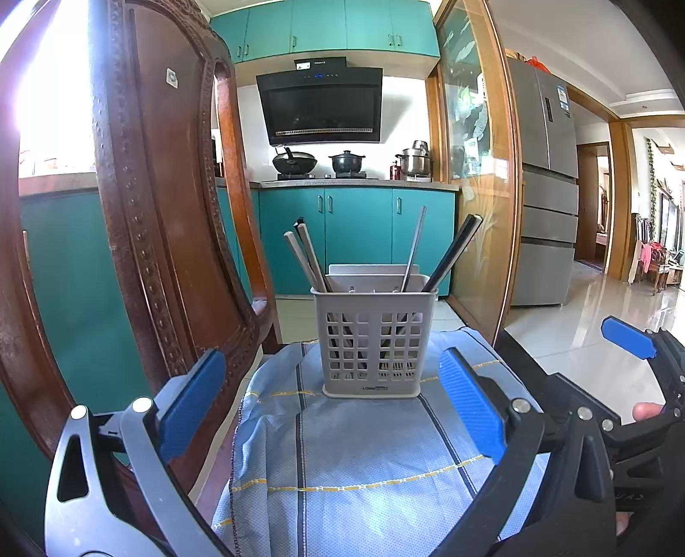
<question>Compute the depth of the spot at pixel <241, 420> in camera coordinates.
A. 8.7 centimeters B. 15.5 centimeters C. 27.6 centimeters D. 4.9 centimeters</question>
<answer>C</answer>
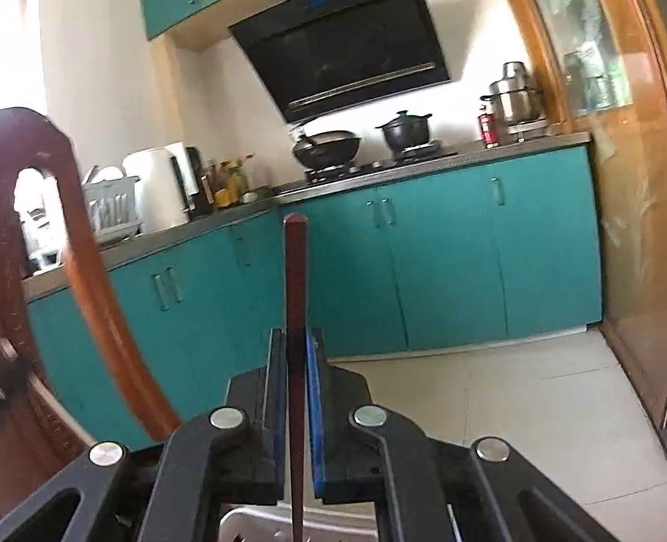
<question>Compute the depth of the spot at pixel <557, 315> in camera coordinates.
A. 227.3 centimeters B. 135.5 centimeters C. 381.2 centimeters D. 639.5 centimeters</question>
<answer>B</answer>
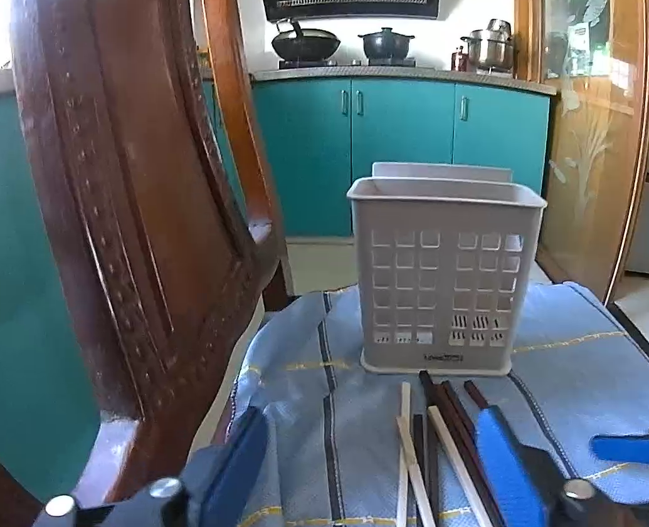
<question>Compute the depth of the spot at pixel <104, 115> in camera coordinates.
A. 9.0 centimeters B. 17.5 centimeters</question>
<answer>B</answer>
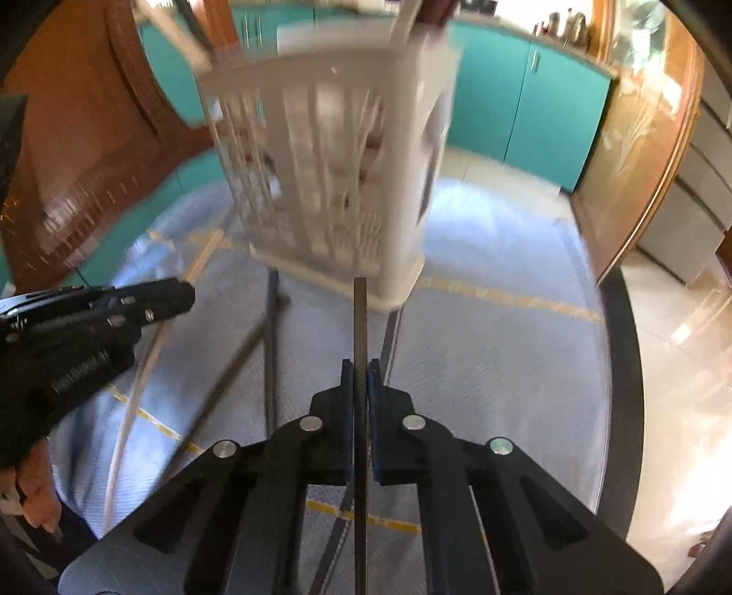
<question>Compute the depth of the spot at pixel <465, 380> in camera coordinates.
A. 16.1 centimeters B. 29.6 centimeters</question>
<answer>A</answer>
